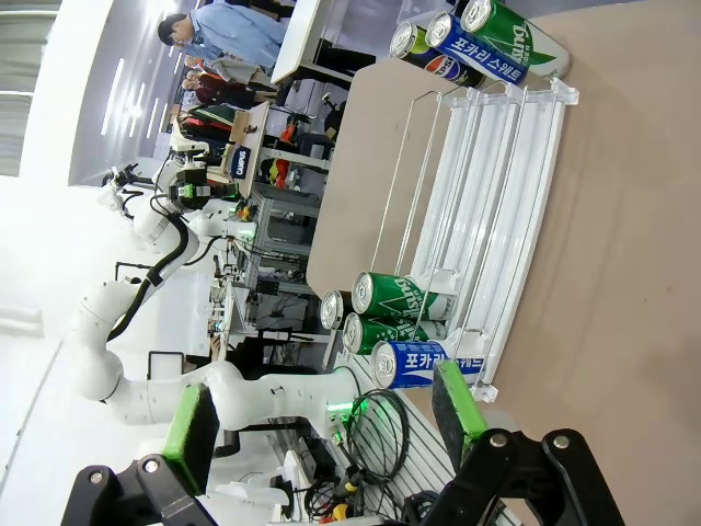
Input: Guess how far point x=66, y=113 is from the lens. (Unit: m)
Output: 3.14 m
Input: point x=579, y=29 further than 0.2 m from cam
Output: yes
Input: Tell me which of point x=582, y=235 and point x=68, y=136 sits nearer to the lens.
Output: point x=582, y=235
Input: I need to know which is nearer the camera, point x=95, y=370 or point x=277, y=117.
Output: point x=95, y=370
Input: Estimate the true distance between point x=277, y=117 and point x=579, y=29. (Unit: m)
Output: 4.15 m
